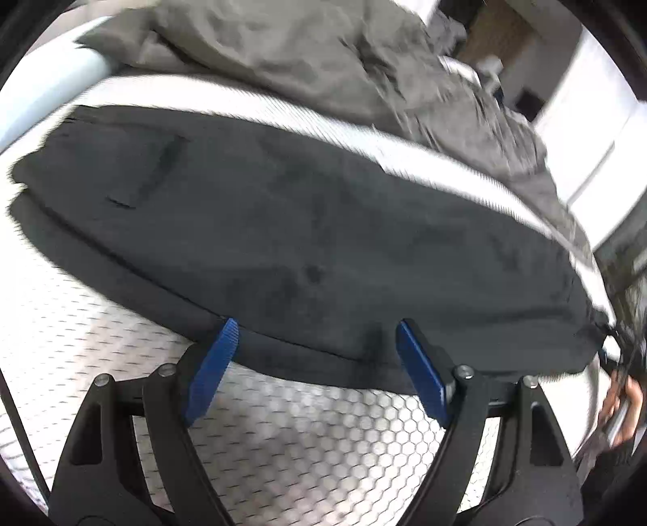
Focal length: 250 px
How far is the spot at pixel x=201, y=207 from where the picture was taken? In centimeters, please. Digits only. 16.3
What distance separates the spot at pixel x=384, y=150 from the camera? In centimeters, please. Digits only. 35.3
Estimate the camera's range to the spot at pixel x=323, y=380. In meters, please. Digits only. 0.131
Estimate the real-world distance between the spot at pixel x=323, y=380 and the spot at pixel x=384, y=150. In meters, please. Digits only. 0.336
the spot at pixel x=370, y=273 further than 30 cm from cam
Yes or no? no
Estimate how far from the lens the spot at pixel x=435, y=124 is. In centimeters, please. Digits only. 40.2
